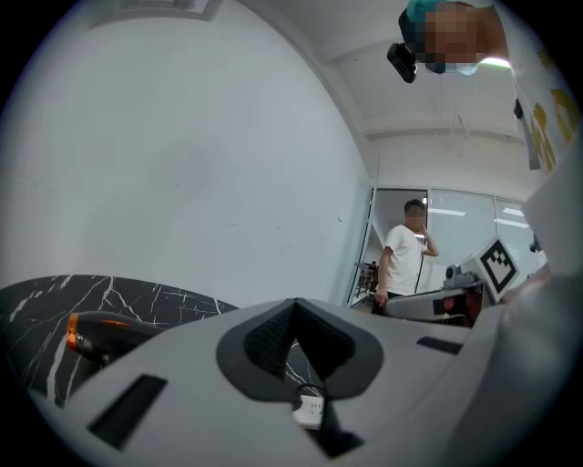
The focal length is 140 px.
Prompt: For this photo, is the point at (x=234, y=188) or the point at (x=355, y=174) closer to the camera?
Response: The point at (x=234, y=188).

Prompt: For this photo, is the point at (x=345, y=141) or the point at (x=176, y=228) closer to the camera?
Response: The point at (x=176, y=228).

Prompt: For this photo, is the point at (x=207, y=162) or the point at (x=359, y=131) closer to the camera?
Response: The point at (x=207, y=162).

Prompt: Please tell me the depth of the point at (x=385, y=282) as seen from the camera. (Unit: centimetres)
Response: 90.9 cm.

